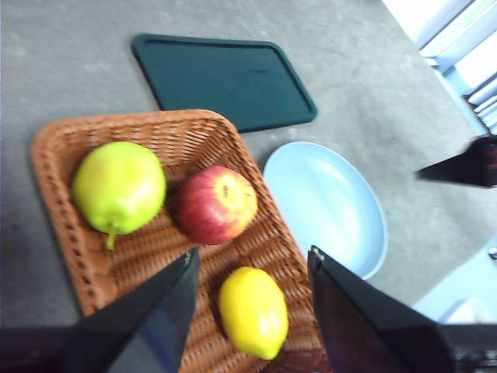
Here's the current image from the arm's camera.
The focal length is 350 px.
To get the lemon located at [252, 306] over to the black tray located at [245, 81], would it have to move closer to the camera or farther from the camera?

farther

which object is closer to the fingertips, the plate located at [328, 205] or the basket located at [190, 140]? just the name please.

basket

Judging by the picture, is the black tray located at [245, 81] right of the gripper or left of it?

left

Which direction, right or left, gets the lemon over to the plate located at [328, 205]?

right

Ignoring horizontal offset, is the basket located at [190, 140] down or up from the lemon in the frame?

up

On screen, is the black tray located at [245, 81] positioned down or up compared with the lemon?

up

